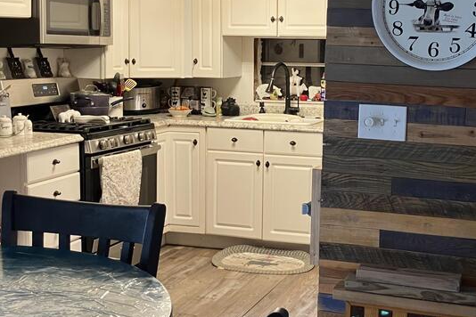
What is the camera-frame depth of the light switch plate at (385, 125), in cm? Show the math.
Edges: (357, 122), (407, 122)
Physical span across the view ≈ 17.1 cm
Apparent span = 407 - 357 = 50 px
Focal length ≈ 740 px
Depth = focal length × physical span / apparent span = 740 × 17.1 / 50 = 253.1 cm
